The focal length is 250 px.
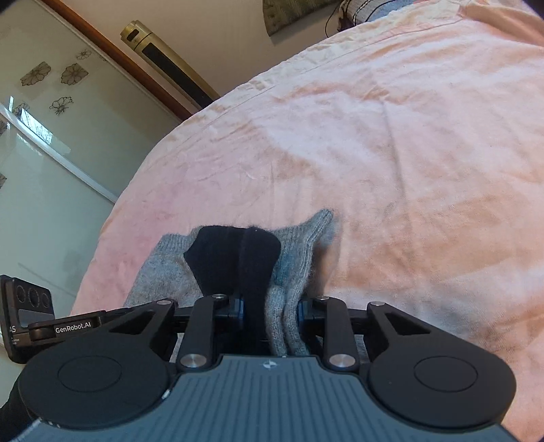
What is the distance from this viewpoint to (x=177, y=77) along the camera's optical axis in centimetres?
101.8

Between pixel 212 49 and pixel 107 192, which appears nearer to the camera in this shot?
pixel 107 192

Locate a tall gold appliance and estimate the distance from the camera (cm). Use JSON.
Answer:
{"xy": [163, 58], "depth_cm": 93.3}

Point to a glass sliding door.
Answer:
[41, 170]

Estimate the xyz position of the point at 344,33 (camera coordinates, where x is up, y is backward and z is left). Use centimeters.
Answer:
(38.7, -37.8, -15.2)

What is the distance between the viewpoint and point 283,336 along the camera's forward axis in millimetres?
109

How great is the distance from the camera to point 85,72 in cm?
90.9

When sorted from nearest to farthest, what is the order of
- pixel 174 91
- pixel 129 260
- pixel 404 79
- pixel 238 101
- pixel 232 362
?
pixel 232 362 < pixel 404 79 < pixel 129 260 < pixel 238 101 < pixel 174 91

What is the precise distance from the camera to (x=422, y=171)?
0.471 feet

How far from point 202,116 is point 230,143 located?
29.4 cm

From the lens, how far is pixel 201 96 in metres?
1.109

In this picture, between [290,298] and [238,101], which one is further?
[238,101]

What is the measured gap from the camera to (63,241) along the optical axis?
2.428 feet

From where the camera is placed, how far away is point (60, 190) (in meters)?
0.760

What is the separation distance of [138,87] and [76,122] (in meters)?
0.511

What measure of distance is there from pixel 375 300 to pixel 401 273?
0.068ft

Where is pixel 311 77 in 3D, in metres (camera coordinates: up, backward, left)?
(0.228, -0.332, -0.066)

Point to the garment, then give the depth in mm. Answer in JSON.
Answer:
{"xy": [160, 272], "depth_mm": 220}

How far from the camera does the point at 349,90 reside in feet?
0.826

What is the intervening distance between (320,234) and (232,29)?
1.293 m

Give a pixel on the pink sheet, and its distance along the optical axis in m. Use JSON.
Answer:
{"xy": [408, 136], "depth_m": 0.165}
